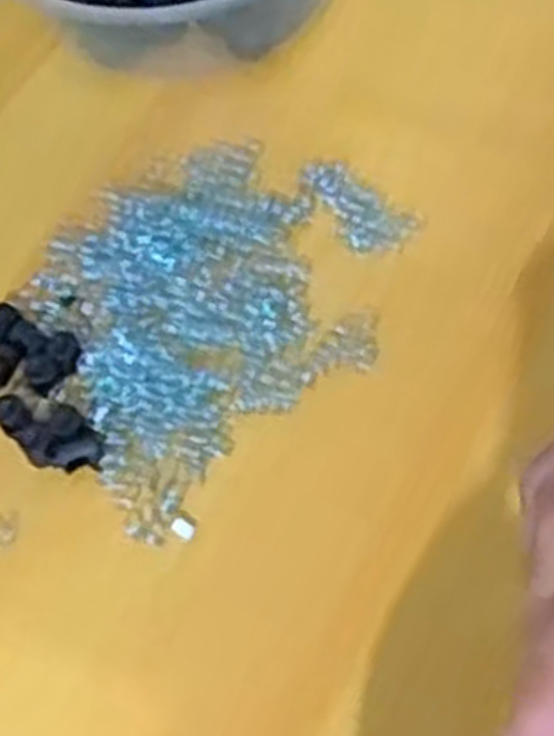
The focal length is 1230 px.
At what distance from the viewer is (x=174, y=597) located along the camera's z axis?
342mm

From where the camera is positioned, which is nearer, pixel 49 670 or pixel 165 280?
pixel 49 670

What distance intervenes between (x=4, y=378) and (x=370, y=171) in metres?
0.134

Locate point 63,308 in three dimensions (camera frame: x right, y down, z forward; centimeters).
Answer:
(-6.6, -1.9, 38.1)

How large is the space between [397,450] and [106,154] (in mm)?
148

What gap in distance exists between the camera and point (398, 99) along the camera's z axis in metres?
0.412

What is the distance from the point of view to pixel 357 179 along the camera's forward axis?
1.301 feet

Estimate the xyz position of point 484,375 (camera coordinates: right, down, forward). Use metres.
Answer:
(0.061, 0.002, 0.360)

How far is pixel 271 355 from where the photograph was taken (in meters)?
0.368

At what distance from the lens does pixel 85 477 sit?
359mm

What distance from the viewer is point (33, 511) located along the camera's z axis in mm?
356

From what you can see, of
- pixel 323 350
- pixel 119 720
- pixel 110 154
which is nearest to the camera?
pixel 119 720

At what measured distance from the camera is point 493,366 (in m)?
0.362

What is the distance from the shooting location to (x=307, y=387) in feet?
1.196

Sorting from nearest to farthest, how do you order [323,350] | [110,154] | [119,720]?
1. [119,720]
2. [323,350]
3. [110,154]

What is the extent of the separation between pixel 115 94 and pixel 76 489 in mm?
146

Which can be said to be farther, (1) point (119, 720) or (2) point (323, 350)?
(2) point (323, 350)

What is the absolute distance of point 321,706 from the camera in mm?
325

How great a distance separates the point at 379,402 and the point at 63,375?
9.4cm

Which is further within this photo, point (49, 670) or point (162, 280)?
point (162, 280)

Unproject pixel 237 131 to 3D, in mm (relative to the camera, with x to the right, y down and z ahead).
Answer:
(-13, -80, 411)

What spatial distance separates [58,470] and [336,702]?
0.103 m

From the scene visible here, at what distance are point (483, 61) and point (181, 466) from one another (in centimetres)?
17.6
